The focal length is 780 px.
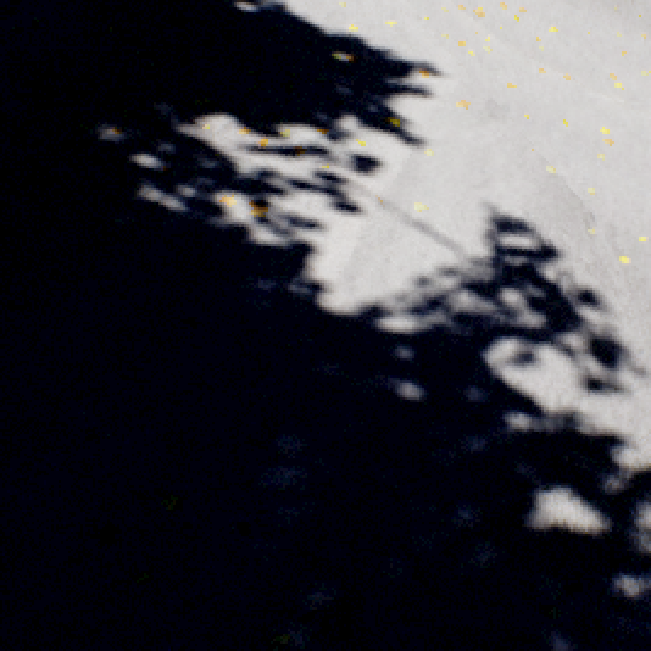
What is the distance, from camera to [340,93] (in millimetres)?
7041

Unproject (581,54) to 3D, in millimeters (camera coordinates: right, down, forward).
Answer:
(2799, -2961, 7862)

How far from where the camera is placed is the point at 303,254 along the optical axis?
586 centimetres

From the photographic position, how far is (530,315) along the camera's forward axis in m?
5.68

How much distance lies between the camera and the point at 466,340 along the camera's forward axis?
18.1 ft

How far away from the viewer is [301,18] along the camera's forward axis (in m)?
7.72

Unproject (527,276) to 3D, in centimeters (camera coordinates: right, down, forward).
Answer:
(159, -39, 591)

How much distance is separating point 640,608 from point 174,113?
505cm

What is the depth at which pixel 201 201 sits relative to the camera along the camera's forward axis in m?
6.10

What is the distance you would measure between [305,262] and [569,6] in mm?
5185

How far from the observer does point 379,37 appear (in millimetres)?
7654

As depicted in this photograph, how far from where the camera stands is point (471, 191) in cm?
642

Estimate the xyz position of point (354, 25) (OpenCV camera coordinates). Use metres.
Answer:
(0.31, -3.10, 7.73)

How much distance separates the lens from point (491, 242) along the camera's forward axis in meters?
6.09
